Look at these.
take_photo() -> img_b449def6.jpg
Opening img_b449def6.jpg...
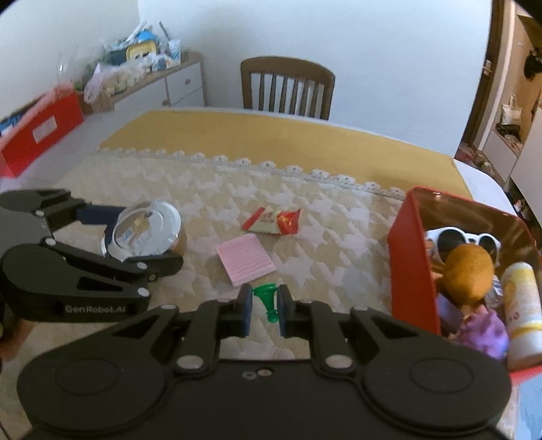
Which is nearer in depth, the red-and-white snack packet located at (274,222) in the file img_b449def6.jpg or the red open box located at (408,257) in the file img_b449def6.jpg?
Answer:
Pretty sure it's the red open box.
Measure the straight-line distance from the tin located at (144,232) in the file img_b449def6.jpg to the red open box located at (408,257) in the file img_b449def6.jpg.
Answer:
Around 8.4 inches.
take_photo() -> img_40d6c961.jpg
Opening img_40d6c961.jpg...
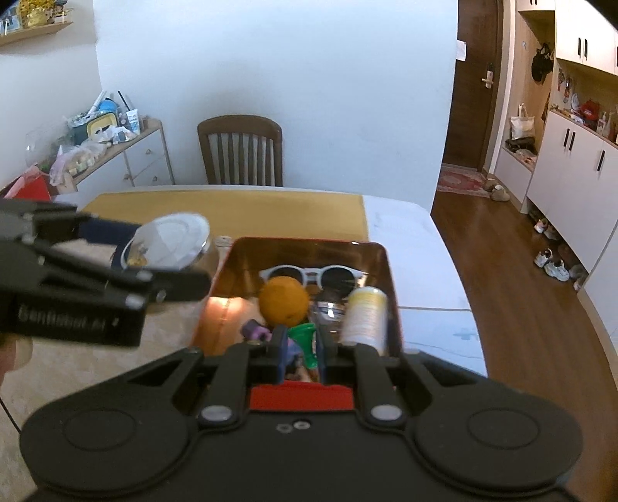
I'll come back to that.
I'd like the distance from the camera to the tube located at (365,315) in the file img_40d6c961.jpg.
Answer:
It's about 10.3 inches away.
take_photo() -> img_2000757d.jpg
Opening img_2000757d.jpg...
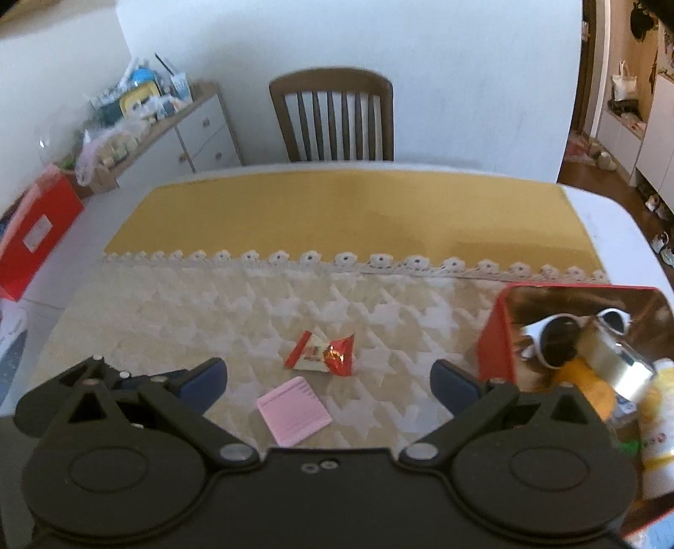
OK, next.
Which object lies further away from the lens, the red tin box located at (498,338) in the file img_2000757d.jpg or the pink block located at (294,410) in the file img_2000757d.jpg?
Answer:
The farther one is the pink block.
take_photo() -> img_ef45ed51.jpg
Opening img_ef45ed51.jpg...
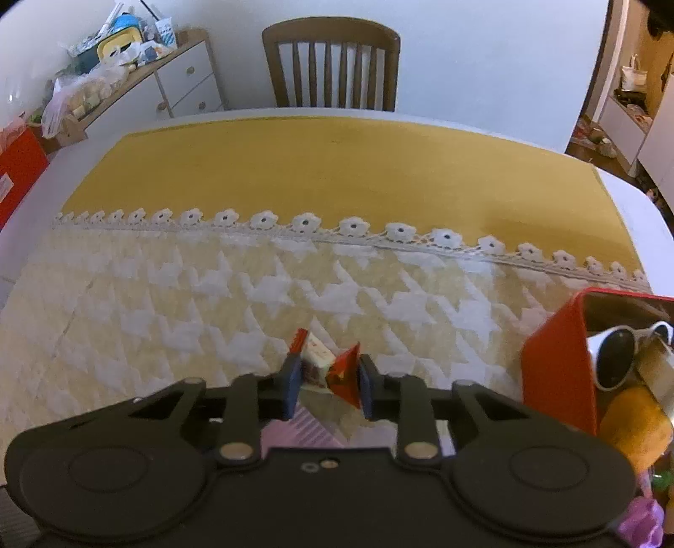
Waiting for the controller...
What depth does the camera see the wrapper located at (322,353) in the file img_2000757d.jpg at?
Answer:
Around 8.7 inches.
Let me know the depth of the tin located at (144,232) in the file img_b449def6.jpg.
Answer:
Its depth is about 7.3 inches.
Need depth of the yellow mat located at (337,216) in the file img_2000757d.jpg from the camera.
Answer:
It's roughly 13.7 inches from the lens.
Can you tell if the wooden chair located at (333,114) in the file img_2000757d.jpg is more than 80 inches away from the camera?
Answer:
No.
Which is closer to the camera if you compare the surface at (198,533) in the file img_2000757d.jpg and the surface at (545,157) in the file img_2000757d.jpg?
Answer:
The surface at (198,533) in the file img_2000757d.jpg is nearer the lens.
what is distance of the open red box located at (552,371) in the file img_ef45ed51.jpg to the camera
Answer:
Depth: 5.0 inches.
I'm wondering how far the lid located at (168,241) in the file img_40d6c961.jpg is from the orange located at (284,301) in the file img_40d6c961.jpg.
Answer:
Just about 5.5 inches.
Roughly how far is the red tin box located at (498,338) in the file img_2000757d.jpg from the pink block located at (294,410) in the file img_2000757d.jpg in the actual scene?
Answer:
It's about 5.8 inches.
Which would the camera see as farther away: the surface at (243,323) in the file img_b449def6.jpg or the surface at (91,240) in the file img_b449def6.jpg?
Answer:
The surface at (91,240) in the file img_b449def6.jpg.
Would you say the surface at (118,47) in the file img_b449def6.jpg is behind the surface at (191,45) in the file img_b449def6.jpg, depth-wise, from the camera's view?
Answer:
No.
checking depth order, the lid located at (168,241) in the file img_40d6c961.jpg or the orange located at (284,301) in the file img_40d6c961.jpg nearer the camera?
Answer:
Going with the lid.
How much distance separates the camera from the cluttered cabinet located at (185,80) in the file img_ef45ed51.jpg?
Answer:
27.6 inches from the camera.
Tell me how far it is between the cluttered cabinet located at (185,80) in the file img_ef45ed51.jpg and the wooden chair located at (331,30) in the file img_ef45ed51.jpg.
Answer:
My estimate is 17.6 inches.
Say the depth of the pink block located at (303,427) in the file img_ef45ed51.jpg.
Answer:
It's about 6.1 inches away.
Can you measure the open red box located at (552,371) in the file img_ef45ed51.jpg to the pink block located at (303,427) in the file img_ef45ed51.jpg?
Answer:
About 5.3 inches apart.
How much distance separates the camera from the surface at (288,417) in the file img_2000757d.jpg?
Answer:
The surface at (288,417) in the file img_2000757d.jpg sits about 8.2 inches away.
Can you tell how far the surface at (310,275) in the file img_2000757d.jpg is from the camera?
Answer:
Approximately 11.7 inches.
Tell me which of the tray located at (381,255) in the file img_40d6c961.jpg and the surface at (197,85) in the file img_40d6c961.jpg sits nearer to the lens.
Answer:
That would be the tray located at (381,255) in the file img_40d6c961.jpg.
